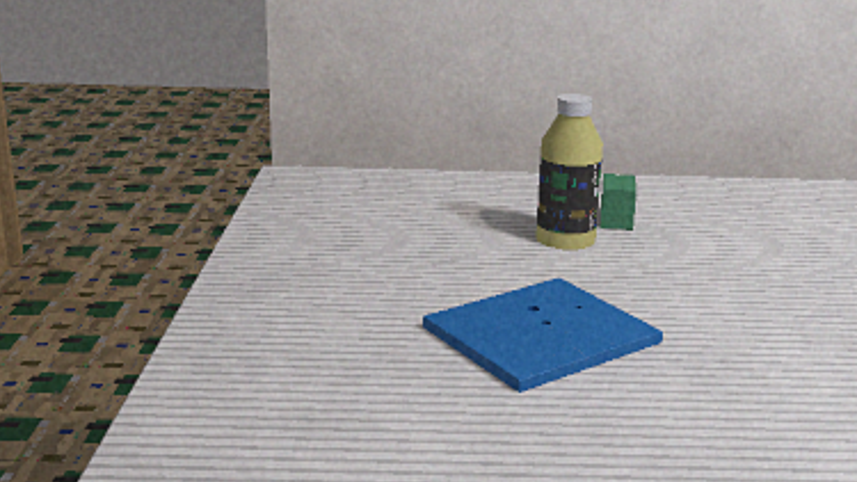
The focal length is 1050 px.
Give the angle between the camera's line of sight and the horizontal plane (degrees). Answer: 22
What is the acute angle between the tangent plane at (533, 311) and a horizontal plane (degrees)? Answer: 1
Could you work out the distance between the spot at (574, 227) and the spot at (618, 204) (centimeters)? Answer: 7.0
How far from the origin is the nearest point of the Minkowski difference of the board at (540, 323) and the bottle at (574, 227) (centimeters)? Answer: 8.4
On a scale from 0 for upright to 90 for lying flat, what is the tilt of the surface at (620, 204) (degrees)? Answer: 0
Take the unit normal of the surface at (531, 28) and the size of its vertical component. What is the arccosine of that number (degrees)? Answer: 90
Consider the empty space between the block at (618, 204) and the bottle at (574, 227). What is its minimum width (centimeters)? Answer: 1.7
